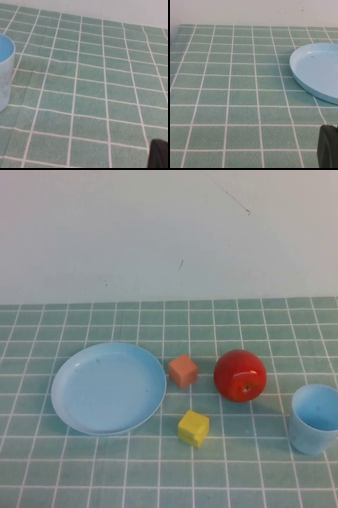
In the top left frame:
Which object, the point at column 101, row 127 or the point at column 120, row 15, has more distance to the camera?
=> the point at column 120, row 15
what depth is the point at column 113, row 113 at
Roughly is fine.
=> roughly 338 mm
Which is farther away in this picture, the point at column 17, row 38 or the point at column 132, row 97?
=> the point at column 17, row 38
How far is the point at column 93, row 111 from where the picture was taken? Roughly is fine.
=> roughly 334 mm
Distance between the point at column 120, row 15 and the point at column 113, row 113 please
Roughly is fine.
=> roughly 310 mm
